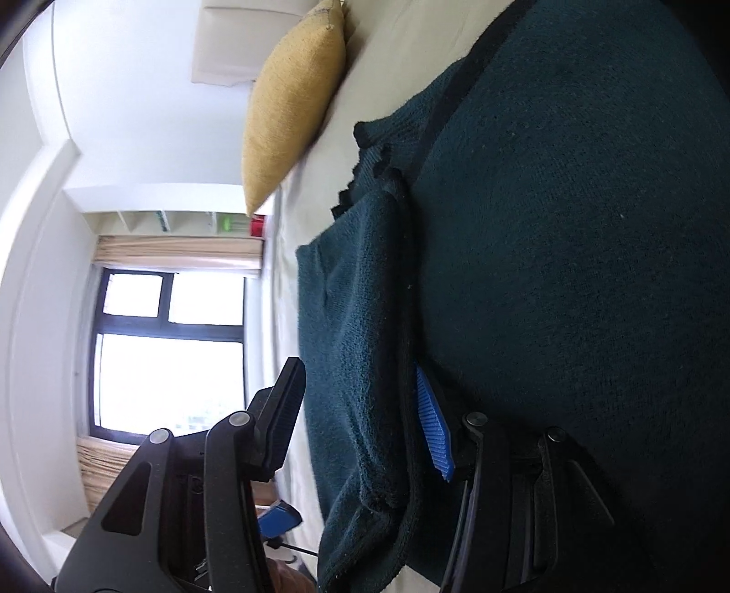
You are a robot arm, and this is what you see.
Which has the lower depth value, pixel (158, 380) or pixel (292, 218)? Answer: pixel (292, 218)
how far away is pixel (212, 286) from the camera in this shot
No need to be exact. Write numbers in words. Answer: two hundred eighty-two centimetres
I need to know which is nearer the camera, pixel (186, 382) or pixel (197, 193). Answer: pixel (197, 193)
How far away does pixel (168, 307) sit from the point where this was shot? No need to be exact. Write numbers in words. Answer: two hundred fifty-five centimetres
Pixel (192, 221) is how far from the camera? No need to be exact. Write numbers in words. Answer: two hundred fifty-three centimetres
